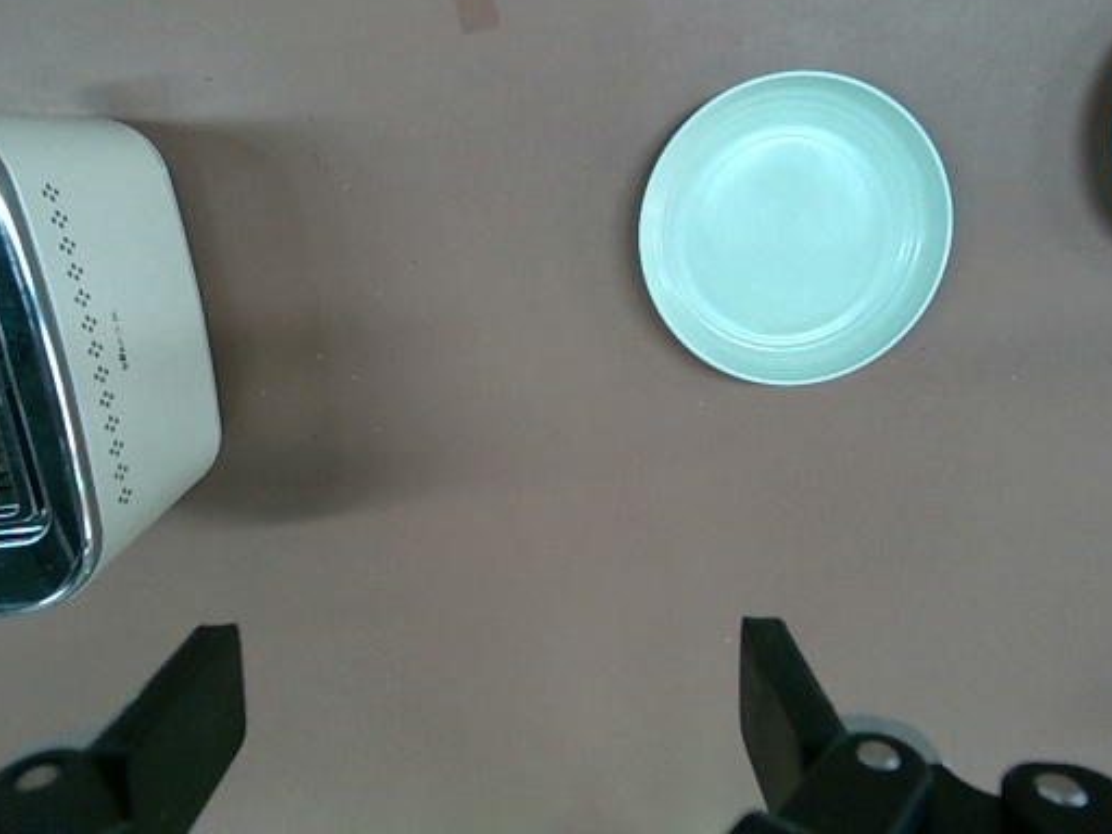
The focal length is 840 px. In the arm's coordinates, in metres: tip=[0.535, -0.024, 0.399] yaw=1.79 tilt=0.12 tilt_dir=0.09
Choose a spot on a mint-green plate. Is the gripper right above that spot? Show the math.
Mint-green plate: pixel (795, 213)
Spot straight below the gripper: (544, 287)
Error right in the image ≈ 0.164 m
Error up in the image ≈ 0.046 m
Image right, in the arm's axes = (cos(yaw), sin(yaw)) = (cos(1.79), sin(1.79)) = (-0.217, 0.976)
Image up, in the arm's axes = (-sin(yaw), cos(yaw)) = (-0.976, -0.217)
Move = error right × image right + error up × image up = 0.164 × (-0.217, 0.976) + 0.046 × (-0.976, -0.217) = (-0.080, 0.150) m
Goal = tip + move = (0.535, -0.024) + (-0.080, 0.150) = (0.455, 0.126) m
Distance to move = √((-0.080)² + 0.150²) = 0.170 m
Lined up (within 0.02 m)? 0.170 ≥ 0.02, so no
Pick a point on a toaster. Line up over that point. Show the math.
Toaster: pixel (33, 409)
Spot straight below the gripper: (544, 287)
Error right in the image ≈ -0.237 m
Error up in the image ≈ -0.024 m
Image right, in the arm's axes = (cos(yaw), sin(yaw)) = (cos(1.79), sin(1.79)) = (-0.217, 0.976)
Image up, in the arm's axes = (-sin(yaw), cos(yaw)) = (-0.976, -0.217)
Move = error right × image right + error up × image up = -0.237 × (-0.217, 0.976) + (-0.024) × (-0.976, -0.217) = (0.075, -0.226) m
Goal = tip + move = (0.535, -0.024) + (0.075, -0.226) = (0.610, -0.250) m
Distance to move = √(0.075² + (-0.226)²) = 0.238 m
Lined up to begin with (within 0.02 m)? 0.238 ≥ 0.02, so no
